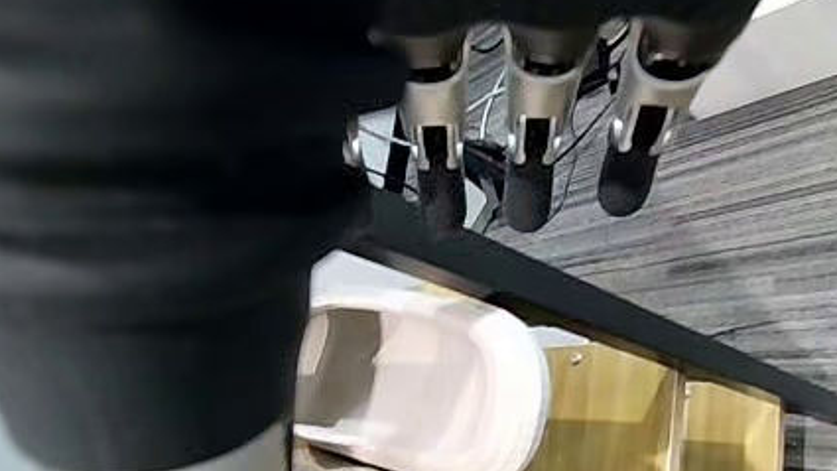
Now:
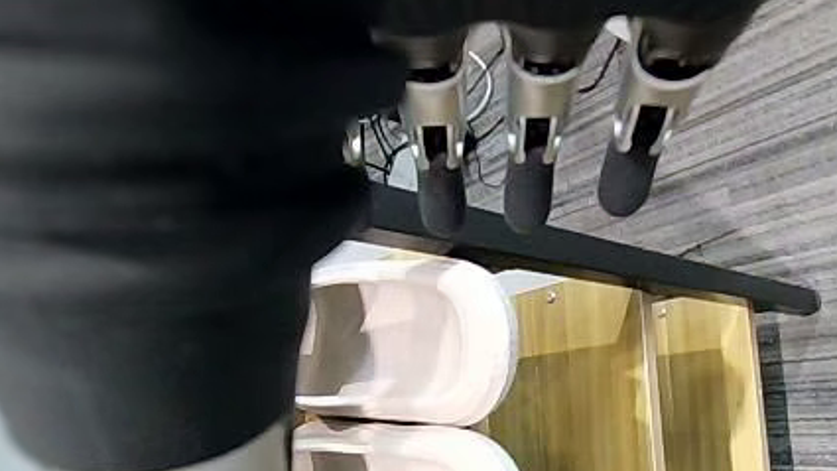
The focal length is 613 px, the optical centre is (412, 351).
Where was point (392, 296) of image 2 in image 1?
[415, 333]
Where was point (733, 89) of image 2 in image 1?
[793, 178]
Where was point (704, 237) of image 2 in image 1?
[738, 322]
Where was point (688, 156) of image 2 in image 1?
[736, 237]
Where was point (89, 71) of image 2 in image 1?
on the gripper
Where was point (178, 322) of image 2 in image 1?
on the gripper
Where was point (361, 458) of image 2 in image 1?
out of view
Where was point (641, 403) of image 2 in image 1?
out of view
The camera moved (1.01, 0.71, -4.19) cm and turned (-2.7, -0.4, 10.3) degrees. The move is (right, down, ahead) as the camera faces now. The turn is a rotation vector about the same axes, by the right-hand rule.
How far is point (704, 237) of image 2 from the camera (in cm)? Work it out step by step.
Same point in image 1: (738, 322)
Lens distortion: small
Without the rotation = (738, 322) rotated by (2.7, 0.4, -10.3) degrees = (732, 234)
Disparity in x = 732 - 704 = 28 px
Pixels from centre = 732 - 412 = 320 px
Depth = (focal length · move right - pixels from centre · move ahead) / disparity = (613 · 1.01 - 320 · (-4.19)) / 28 = (619.13 - (-1340.8)) / 28 = 1959.93 / 28 = 70.0 cm
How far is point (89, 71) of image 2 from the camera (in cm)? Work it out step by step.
Same point in image 1: it moves with the camera, so can't triangulate
Depth ≈ 4.0 cm
